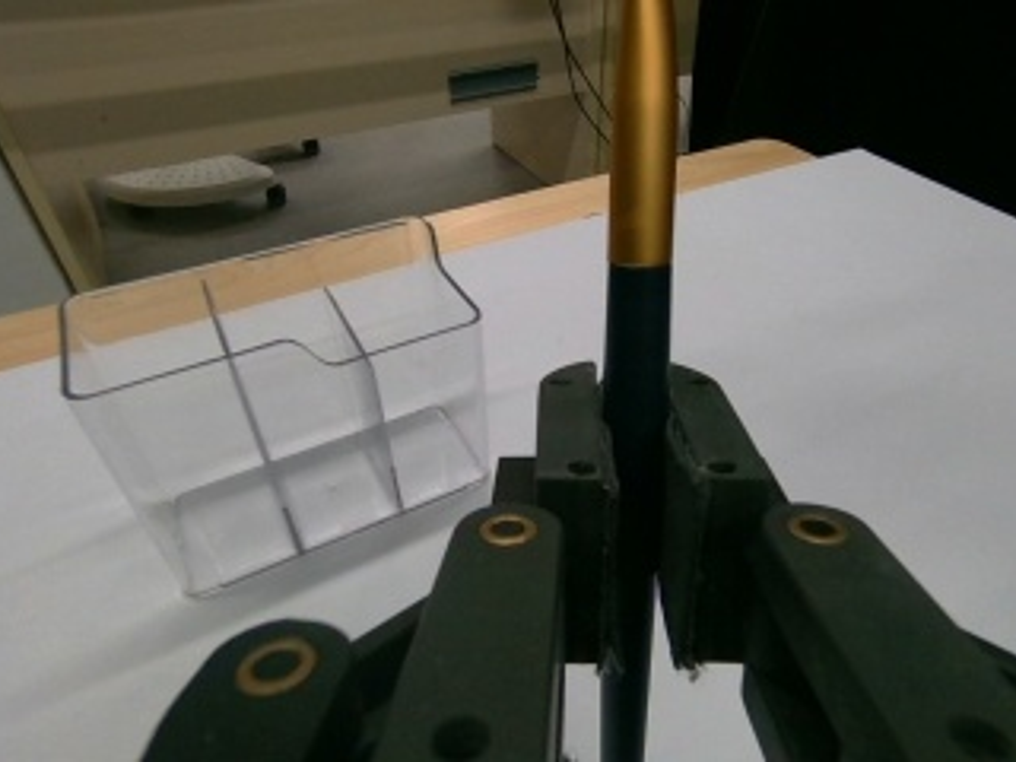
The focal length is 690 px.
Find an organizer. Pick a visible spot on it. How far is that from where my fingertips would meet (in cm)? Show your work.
Where the fingertips would meet: pixel (612, 426), depth ≈ 11.4 cm
Organizer: pixel (274, 373), depth ≈ 21.6 cm
Forward = object depth - fingertip depth = 21.6 - 11.4 = 10.2 cm
Right of the fingertips ≈ -9.7 cm
Down from the fingertips ≈ -1.0 cm
Distance = √(forward² + right² + down²) = √(10.2² + (-9.7)² + (-1.0)²) = 14.1 cm
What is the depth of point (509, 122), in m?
2.00
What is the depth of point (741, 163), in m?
0.62
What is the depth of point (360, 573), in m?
0.27
